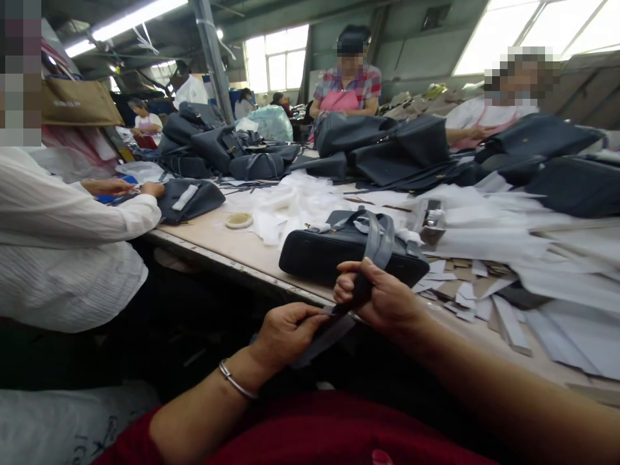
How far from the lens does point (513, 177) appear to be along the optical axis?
2.872ft

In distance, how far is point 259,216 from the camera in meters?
0.658

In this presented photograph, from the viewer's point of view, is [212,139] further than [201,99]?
No

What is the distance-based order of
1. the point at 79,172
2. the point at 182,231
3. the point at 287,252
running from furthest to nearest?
the point at 79,172, the point at 182,231, the point at 287,252

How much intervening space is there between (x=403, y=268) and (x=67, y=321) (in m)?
0.752

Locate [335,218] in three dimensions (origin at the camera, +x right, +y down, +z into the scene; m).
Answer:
(0.078, -0.061, 0.707)

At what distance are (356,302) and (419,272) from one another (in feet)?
0.525

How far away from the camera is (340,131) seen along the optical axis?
0.889 m

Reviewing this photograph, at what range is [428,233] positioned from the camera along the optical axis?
1.853 feet

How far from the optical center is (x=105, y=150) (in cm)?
81.7

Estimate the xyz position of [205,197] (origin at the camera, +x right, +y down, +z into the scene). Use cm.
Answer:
(-38.4, -17.3, 67.2)

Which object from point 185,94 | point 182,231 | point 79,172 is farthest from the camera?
point 185,94

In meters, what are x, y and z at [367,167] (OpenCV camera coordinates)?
(0.232, -0.368, 0.927)

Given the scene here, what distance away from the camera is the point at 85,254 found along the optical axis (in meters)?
0.375

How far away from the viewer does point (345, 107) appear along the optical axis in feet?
4.929

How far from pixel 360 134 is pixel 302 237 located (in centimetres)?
78.8

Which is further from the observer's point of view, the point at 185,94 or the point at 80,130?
the point at 185,94

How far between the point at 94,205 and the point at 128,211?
83mm

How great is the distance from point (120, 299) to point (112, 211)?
12.67 inches

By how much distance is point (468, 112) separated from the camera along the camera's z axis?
4.830ft

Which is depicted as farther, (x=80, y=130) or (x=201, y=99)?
(x=201, y=99)

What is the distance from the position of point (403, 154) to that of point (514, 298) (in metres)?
0.744

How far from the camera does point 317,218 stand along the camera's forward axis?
2.442 feet
